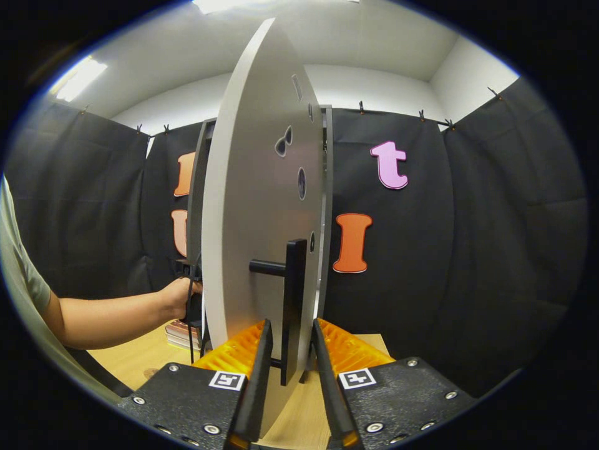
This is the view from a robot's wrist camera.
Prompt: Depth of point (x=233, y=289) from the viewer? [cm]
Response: 11.2 cm or so.

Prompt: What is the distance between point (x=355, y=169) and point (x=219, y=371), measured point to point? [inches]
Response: approx 32.0 in

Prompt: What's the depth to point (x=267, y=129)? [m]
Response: The camera is 0.148 m from point (x=267, y=129).

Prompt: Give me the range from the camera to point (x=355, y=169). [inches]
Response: I'd say 29.8 in.

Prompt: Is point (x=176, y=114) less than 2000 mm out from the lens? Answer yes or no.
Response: yes

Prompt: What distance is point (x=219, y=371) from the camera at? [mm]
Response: Looks like 60 mm.

